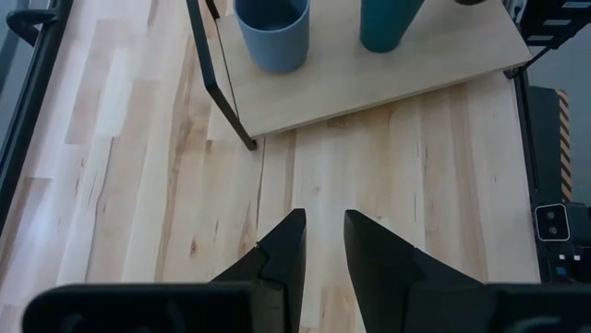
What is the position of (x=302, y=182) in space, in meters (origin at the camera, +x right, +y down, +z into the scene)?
(0.006, 0.018, 0.416)

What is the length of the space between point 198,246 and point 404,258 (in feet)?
1.24

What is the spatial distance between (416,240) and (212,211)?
27.6 cm

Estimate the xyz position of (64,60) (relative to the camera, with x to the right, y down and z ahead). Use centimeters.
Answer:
(-38.2, -17.8, 48.3)

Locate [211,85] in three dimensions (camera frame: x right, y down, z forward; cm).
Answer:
(-7.4, -7.2, 25.8)

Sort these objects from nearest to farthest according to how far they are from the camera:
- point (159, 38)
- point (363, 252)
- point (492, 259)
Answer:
point (363, 252) → point (492, 259) → point (159, 38)

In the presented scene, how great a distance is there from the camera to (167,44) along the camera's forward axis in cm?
48.3

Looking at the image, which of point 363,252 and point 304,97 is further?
point 304,97

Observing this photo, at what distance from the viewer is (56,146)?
0.45 m

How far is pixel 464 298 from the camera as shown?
0.132 feet

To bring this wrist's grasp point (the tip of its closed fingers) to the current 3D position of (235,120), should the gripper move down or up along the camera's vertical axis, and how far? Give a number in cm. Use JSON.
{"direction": "up", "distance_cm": 7.3}

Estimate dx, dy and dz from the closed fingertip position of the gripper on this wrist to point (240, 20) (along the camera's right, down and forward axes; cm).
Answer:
(-7.3, -18.1, 21.5)

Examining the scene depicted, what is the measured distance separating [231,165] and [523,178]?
0.40 metres

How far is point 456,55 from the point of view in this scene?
403mm

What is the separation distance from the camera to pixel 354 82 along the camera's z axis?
1.315 ft

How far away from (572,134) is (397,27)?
1.31 meters

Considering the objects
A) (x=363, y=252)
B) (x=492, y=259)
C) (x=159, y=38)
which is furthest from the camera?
(x=159, y=38)

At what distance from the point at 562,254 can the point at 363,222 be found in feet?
1.31

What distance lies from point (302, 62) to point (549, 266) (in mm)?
412

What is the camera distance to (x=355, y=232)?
0.09 meters

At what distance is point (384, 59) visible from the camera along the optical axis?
40.8 cm

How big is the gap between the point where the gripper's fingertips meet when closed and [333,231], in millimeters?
297

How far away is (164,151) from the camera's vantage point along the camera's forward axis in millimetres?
437

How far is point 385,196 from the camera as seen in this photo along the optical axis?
1.331ft

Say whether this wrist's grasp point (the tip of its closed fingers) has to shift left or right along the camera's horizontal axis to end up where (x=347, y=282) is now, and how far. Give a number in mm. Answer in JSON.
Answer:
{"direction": "right", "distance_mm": 53}

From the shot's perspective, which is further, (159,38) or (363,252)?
(159,38)
